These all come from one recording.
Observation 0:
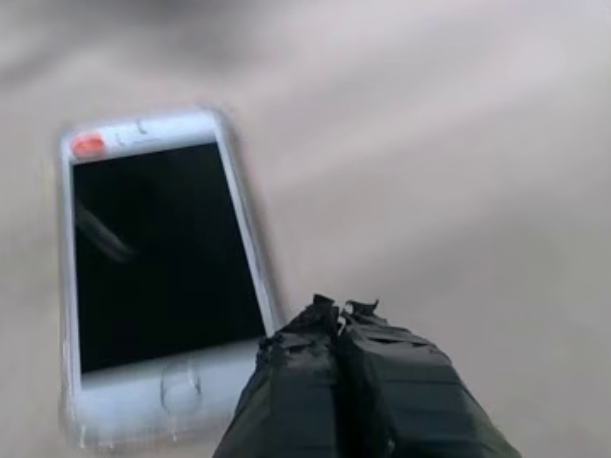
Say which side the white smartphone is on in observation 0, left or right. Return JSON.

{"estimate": "left"}

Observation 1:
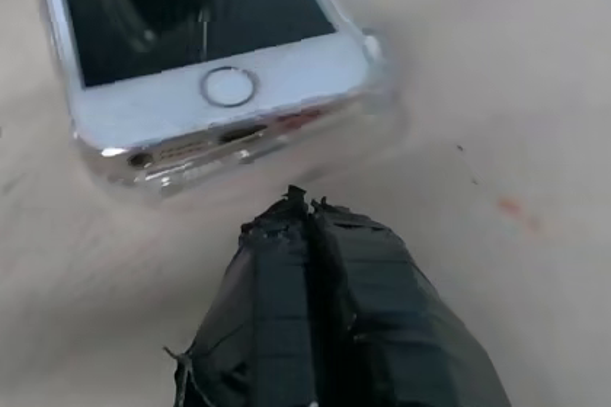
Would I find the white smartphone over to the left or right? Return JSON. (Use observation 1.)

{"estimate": "left"}

